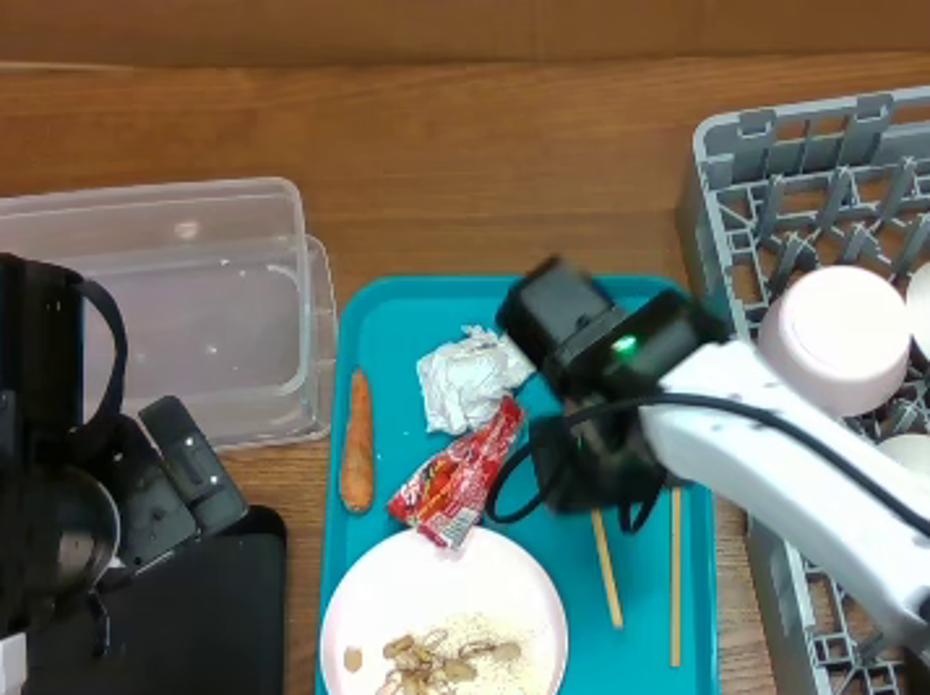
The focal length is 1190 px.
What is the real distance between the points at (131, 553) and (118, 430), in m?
0.055
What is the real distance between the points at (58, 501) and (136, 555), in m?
0.129
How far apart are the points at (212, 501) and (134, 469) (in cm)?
3.9
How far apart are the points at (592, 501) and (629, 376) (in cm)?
19.0
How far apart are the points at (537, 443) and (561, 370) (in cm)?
9.8
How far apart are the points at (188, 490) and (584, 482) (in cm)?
28.5
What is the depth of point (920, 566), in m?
0.480
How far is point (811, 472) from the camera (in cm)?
52.4
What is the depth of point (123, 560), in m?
0.529
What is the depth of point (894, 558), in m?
0.487
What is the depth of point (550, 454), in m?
0.769
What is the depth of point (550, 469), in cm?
76.7
